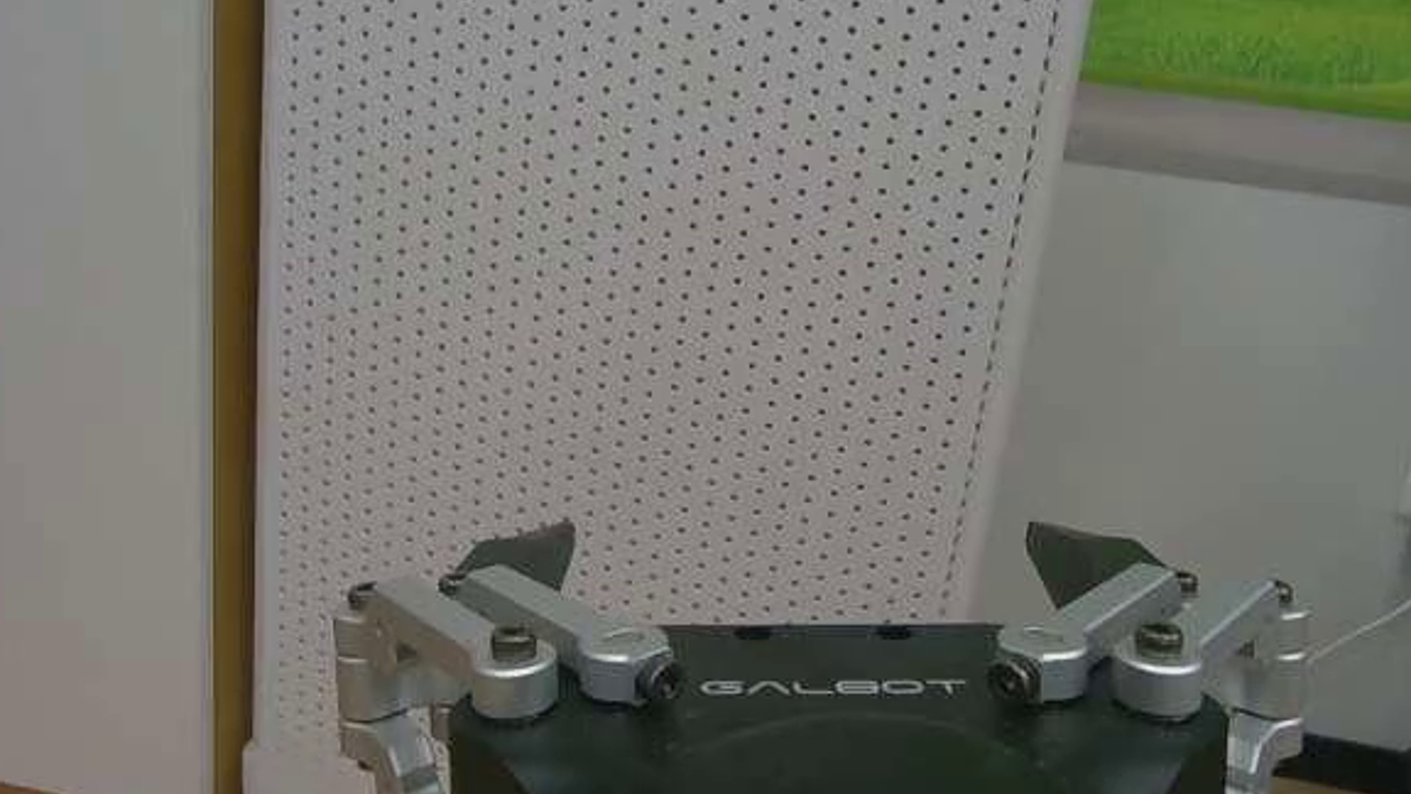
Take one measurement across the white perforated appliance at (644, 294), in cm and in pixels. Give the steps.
Real span ≈ 53.5 cm
Edges: (264, 284), (1028, 305)
Span in pixels = √((1028 − 264)² + (305 − 284)²) = 764 px
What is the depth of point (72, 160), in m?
0.68
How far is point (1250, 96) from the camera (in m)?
1.01
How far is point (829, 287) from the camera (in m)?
0.63
